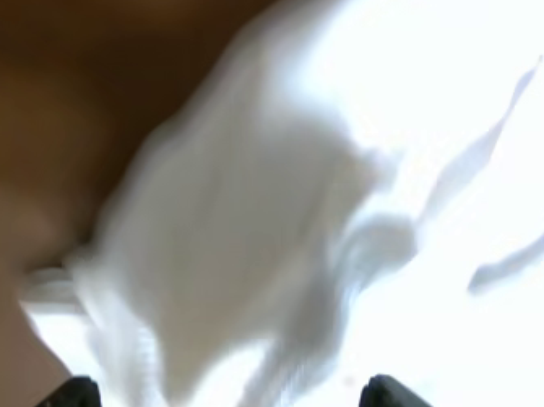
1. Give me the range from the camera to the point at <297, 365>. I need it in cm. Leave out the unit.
18.4
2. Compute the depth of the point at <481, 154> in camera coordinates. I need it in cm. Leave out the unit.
20.5
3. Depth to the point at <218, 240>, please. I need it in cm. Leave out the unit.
18.1
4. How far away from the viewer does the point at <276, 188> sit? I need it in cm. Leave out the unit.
18.4
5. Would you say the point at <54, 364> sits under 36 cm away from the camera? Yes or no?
Yes
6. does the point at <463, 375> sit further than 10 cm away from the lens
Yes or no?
Yes
